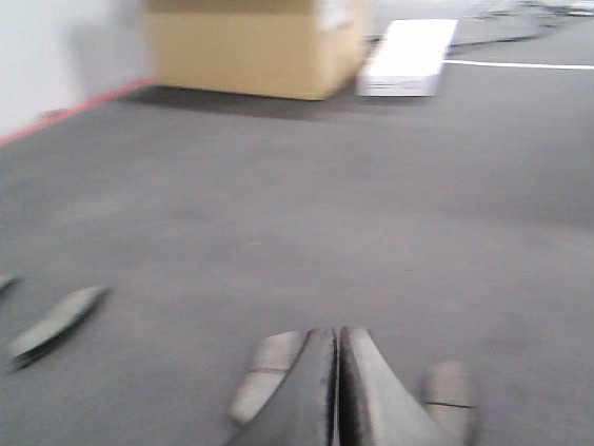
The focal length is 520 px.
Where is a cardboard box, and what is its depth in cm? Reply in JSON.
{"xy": [272, 47], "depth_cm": 108.3}
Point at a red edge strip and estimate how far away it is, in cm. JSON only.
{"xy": [143, 81], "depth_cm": 132.5}
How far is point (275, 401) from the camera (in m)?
0.095
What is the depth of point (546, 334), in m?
0.477
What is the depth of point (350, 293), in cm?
54.7
